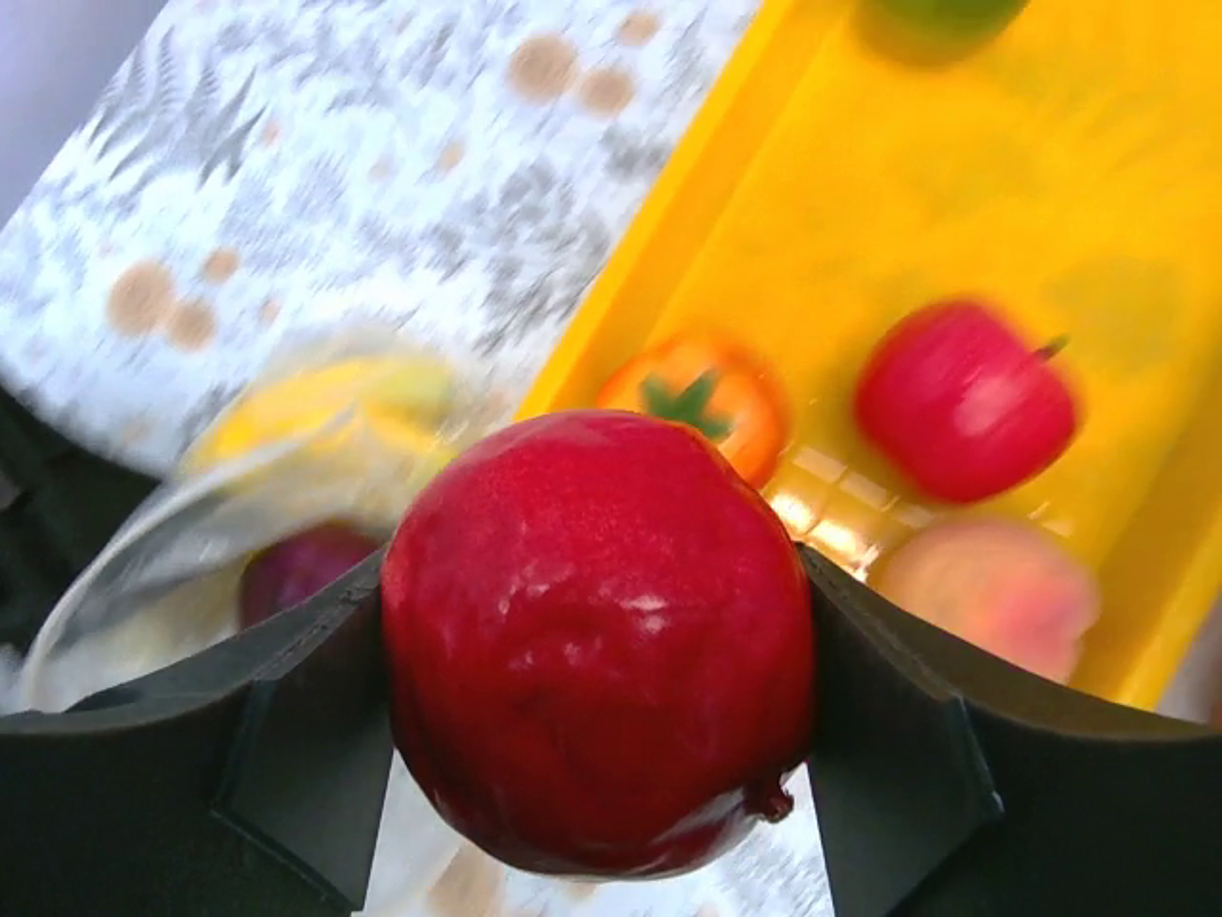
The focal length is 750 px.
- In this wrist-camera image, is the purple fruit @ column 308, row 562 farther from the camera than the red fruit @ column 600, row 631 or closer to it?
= farther
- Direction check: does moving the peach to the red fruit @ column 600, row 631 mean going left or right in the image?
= left
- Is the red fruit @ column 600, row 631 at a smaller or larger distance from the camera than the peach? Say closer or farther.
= closer
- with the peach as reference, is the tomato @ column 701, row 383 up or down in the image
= up
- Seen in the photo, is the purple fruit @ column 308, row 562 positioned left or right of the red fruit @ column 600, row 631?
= left
